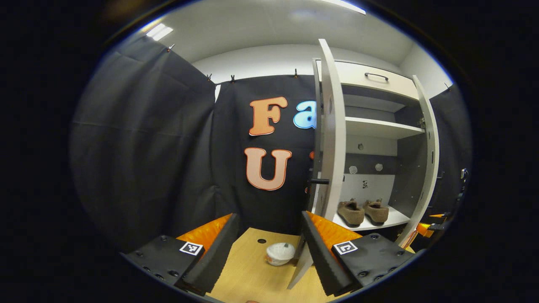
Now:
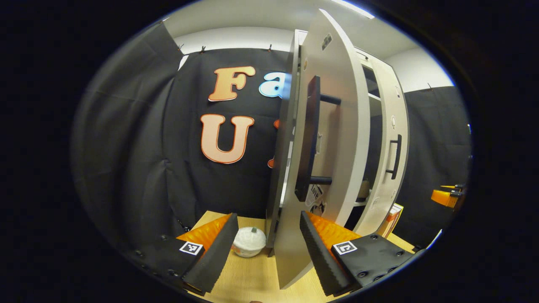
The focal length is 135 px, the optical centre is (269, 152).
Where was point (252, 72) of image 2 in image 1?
[285, 103]
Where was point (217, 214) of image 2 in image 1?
[258, 230]
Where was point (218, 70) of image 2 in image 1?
[253, 102]
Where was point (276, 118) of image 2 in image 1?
[311, 149]
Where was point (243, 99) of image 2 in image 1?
[280, 132]
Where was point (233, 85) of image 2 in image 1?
[269, 118]
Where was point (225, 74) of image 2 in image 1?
[260, 107]
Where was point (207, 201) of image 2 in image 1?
[251, 220]
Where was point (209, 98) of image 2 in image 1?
[250, 133]
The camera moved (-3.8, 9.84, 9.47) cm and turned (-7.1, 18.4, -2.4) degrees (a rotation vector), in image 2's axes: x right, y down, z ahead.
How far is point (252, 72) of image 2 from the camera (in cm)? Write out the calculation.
In image 1: (285, 103)
Lens distortion: too large to triangulate
Estimated depth ~ 71.0 cm
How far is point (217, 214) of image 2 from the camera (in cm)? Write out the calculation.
In image 1: (258, 230)
Lens distortion: too large to triangulate
Estimated depth ~ 78.0 cm
